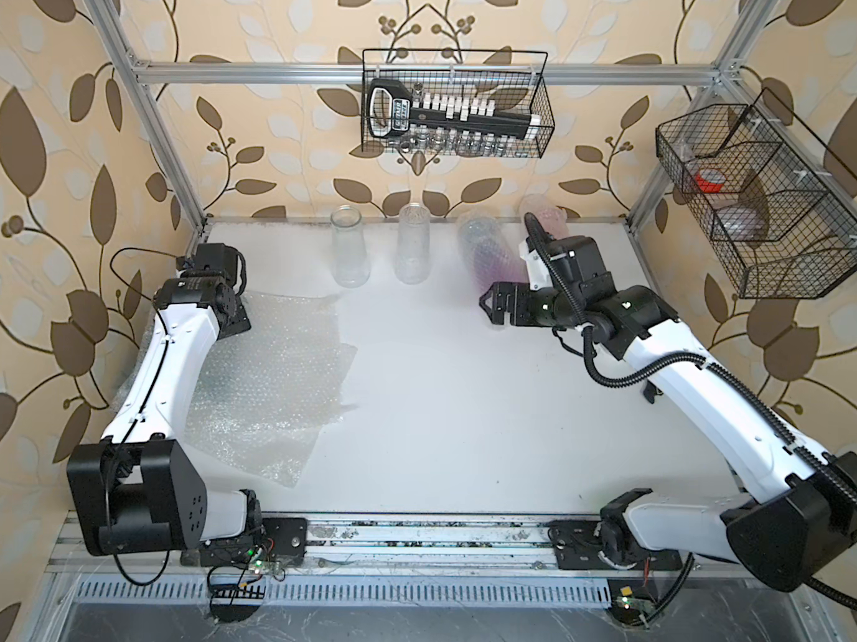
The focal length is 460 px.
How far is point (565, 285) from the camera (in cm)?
56.2
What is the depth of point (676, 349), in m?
0.49
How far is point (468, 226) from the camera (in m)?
1.10
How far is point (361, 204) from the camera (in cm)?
124.0
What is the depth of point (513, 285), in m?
0.69
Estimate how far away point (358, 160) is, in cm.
111.7
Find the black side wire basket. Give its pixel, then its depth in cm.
(757, 184), 81.6 cm
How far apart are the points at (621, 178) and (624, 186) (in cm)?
2.8
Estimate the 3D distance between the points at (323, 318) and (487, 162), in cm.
55.2
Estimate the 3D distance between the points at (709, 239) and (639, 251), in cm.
47.2
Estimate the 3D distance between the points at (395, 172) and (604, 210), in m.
0.58
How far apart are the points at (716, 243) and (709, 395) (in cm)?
41.9
